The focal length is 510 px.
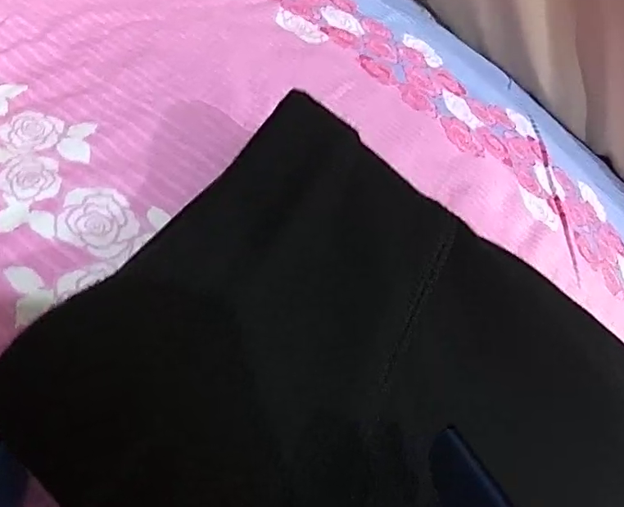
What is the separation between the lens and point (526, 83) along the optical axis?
46.1 cm

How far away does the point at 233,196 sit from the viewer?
185mm

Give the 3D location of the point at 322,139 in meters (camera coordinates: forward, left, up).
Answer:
(0.226, -0.006, 0.052)

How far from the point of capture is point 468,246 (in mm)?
237

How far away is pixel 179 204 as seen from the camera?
17.2 cm

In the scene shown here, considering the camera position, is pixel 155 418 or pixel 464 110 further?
pixel 464 110

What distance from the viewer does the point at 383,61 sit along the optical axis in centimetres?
33.3

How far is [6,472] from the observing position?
9.6 centimetres

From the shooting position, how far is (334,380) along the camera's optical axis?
160 mm

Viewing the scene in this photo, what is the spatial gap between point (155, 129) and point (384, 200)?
0.103 metres

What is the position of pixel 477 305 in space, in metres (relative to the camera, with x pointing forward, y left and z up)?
(0.219, -0.075, -0.022)

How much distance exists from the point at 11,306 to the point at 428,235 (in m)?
0.172

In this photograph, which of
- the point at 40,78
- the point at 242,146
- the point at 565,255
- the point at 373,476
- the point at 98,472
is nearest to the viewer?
the point at 98,472

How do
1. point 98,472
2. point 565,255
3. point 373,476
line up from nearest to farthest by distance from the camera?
point 98,472, point 373,476, point 565,255

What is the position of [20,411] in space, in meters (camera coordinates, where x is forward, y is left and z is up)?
(0.107, 0.073, -0.040)

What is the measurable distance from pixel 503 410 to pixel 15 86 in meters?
0.234

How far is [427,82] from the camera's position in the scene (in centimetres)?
35.0

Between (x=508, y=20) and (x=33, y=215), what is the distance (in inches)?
17.67

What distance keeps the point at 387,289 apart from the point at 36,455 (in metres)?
0.138

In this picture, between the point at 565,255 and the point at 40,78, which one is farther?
the point at 565,255

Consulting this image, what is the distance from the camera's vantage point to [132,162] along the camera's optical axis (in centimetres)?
17.1

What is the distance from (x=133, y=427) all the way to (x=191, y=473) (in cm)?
2.0

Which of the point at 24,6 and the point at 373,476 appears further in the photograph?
the point at 24,6
